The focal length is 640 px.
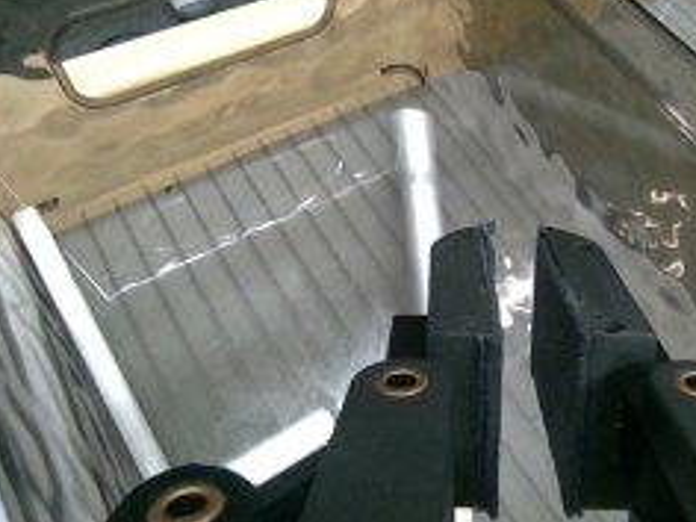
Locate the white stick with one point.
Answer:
(417, 166)

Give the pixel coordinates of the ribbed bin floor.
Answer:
(269,225)

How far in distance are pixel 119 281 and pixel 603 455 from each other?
17.0cm

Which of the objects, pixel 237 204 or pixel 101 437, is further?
pixel 237 204

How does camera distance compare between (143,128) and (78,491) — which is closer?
(78,491)

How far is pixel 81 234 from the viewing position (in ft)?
0.72

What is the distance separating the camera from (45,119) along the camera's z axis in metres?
0.20

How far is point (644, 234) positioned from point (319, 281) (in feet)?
0.33

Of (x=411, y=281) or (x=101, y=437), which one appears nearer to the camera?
(x=101, y=437)

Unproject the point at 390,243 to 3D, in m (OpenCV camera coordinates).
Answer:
(0.015, -0.006, 0.214)

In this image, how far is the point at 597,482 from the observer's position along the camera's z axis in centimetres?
7.7

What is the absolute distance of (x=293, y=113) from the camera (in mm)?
240

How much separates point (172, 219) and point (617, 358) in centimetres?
17.6

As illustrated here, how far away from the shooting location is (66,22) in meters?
0.18

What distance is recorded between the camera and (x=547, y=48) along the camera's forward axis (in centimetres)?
17.7

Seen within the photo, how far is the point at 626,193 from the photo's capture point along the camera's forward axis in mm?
175

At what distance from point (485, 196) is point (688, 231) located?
0.255 ft

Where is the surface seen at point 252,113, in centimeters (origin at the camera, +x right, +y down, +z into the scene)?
(-3.2, -5.2, 23.2)

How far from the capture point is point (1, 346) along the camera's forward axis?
0.450ft
